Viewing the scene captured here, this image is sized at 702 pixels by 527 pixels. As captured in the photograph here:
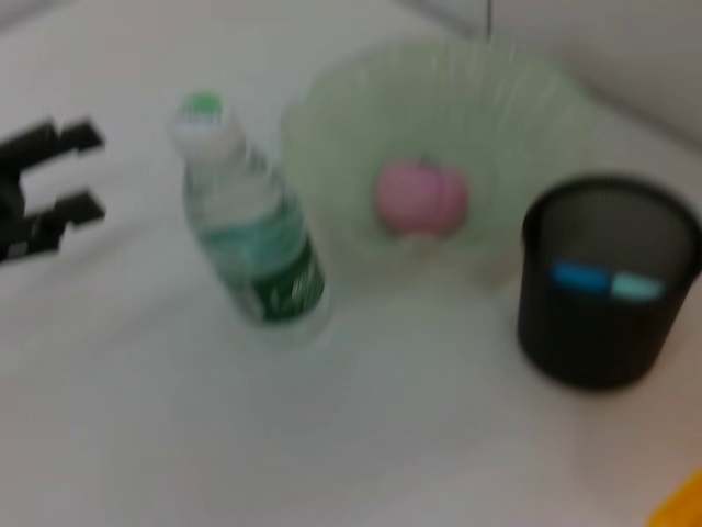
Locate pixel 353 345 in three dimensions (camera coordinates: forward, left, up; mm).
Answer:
(419, 3, -51)

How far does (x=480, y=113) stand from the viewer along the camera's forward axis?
0.510 meters

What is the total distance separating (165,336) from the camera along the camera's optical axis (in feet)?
1.454

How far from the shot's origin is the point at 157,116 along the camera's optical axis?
0.589 metres

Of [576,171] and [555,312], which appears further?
[576,171]

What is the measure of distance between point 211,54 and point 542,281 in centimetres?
44.9

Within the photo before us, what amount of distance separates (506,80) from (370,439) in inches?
11.08

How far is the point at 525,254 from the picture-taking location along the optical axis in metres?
0.323

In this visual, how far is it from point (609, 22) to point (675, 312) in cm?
25.2

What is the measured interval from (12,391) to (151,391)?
9.5 cm

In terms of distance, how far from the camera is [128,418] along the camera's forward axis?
0.410m

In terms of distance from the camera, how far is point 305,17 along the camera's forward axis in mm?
657

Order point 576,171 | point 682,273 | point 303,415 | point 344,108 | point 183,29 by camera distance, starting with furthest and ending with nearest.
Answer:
point 183,29
point 344,108
point 576,171
point 303,415
point 682,273

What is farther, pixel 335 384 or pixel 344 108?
pixel 344 108

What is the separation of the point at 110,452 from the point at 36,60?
1.483 ft

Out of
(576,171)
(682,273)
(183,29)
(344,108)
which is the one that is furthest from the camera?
(183,29)

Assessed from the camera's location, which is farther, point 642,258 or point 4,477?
point 4,477

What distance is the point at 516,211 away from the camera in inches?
17.77

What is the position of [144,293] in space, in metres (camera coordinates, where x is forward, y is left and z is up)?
(0.468, 0.150, -0.020)

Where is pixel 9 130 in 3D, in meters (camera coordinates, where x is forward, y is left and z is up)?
(0.604, 0.314, 0.122)

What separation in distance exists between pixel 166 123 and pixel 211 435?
0.302m

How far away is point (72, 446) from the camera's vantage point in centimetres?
40.5

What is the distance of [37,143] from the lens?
448 millimetres
